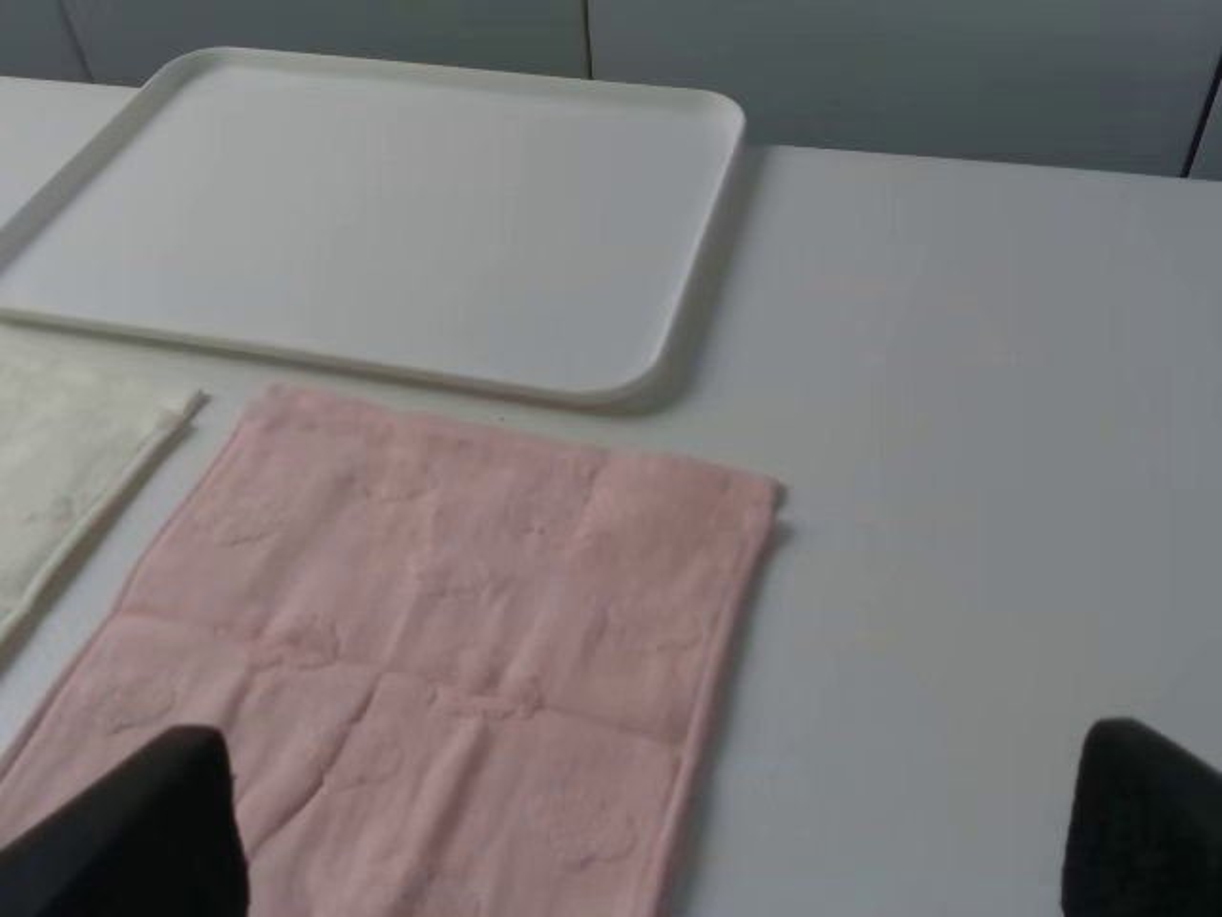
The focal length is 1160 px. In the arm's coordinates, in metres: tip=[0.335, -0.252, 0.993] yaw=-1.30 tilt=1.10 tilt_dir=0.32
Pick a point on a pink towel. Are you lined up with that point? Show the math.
Pink towel: pixel (430, 633)
Spot straight below the gripper: below the picture
Offset right in the picture ≈ -0.084 m
Offset up in the picture ≈ 0.179 m
Picture right, in the arm's axes = (cos(yaw), sin(yaw)) = (cos(-1.30), sin(-1.30)) = (0.267, -0.964)
Picture up, in the arm's axes = (-sin(yaw), cos(yaw)) = (0.964, 0.267)
Move = offset right × picture right + offset up × picture up = -0.084 × (0.267, -0.964) + 0.179 × (0.964, 0.267) = (0.150, 0.129) m
New position = tip + move = (0.335, -0.252) + (0.150, 0.129) = (0.485, -0.123) m
Length of the move = √(0.150² + 0.129²) = 0.198 m
Lined up (within 0.02 m)? 0.198 ≥ 0.02, so no
